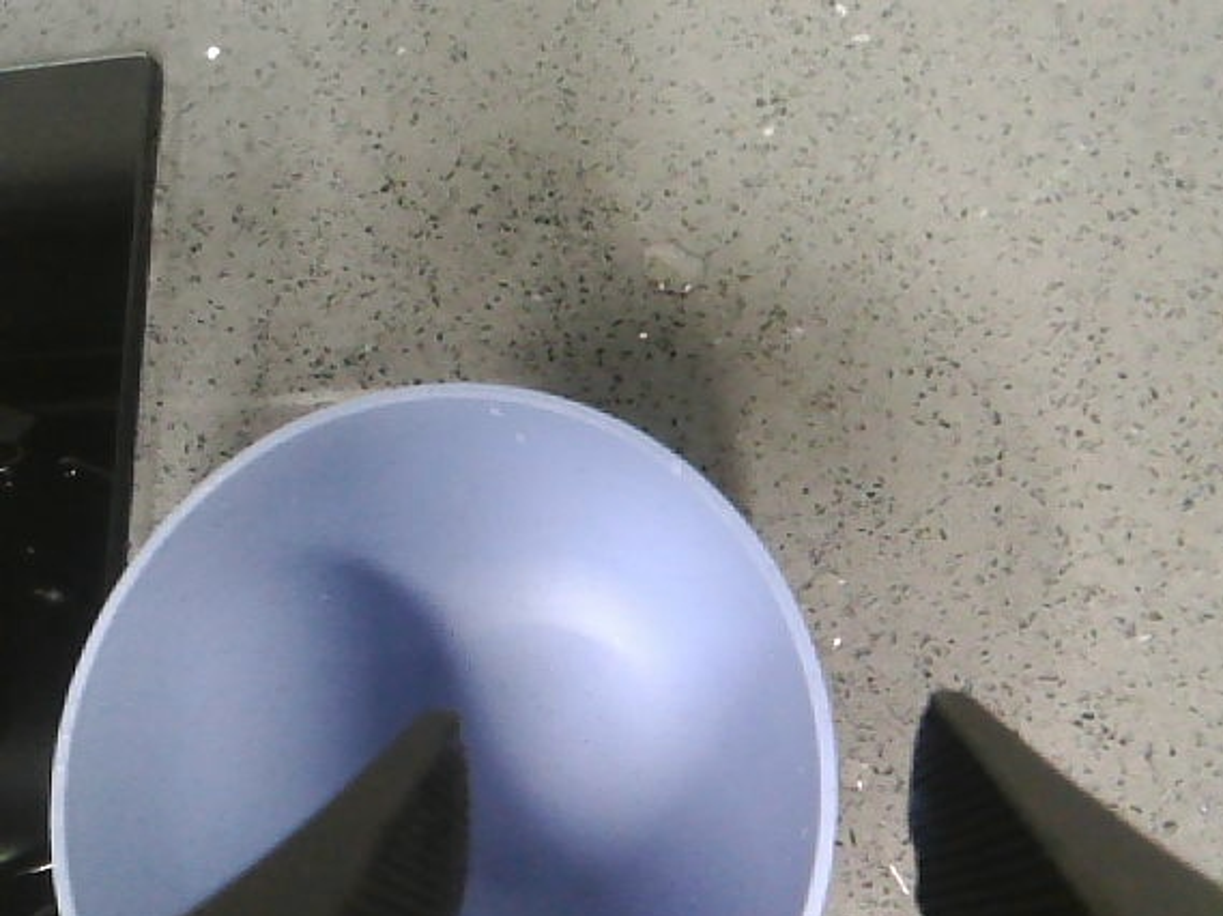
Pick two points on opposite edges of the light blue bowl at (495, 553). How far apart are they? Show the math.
Actual size ≈ 15.0 cm
Edges: (89, 645), (834, 768)
Apparent size = √((834 − 89)² + (768 − 645)²) = 755 px
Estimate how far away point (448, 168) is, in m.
0.30
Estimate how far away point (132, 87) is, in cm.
31.7
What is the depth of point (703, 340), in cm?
28.2
